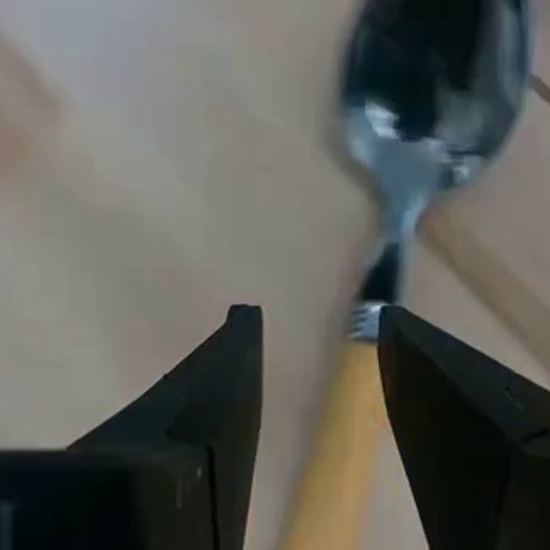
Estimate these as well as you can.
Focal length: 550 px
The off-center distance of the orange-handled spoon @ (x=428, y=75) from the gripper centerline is 2.3cm to the right.
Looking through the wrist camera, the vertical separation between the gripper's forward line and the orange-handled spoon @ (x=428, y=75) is 4.7cm up.
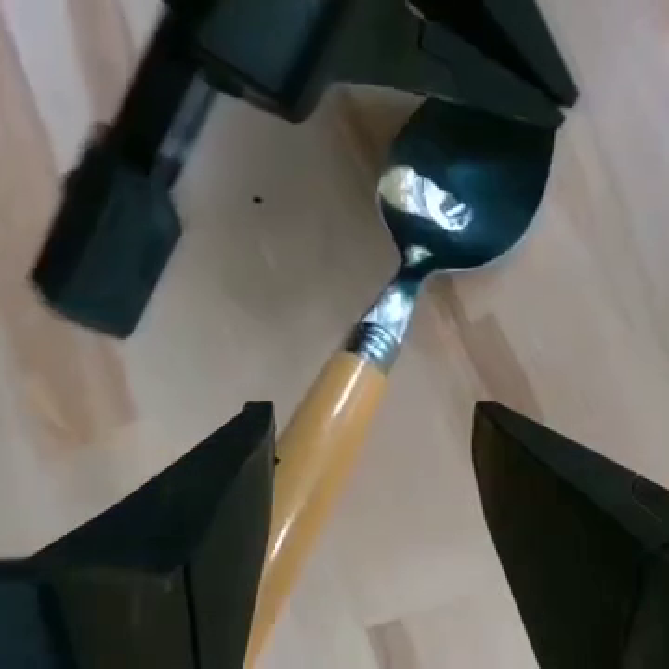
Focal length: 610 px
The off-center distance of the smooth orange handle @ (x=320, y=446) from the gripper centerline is 1.3cm to the left.
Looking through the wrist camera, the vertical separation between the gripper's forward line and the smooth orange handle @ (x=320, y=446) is 1.2cm down.
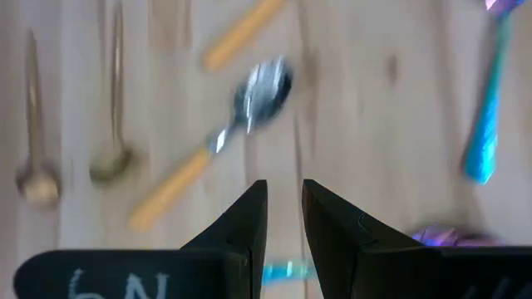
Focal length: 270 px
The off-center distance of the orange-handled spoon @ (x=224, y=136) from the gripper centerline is 4.4cm to the left.
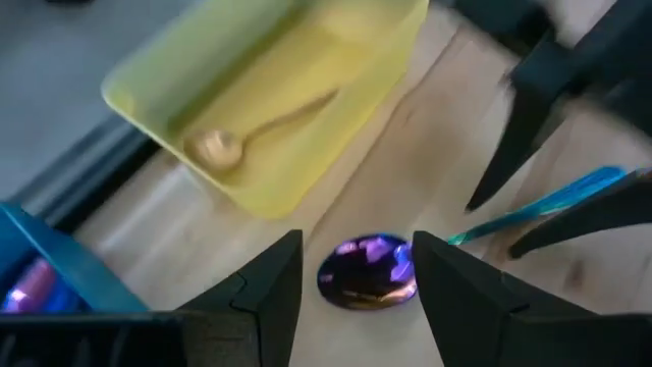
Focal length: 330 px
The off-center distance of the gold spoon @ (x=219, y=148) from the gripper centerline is 8.5cm to the left.
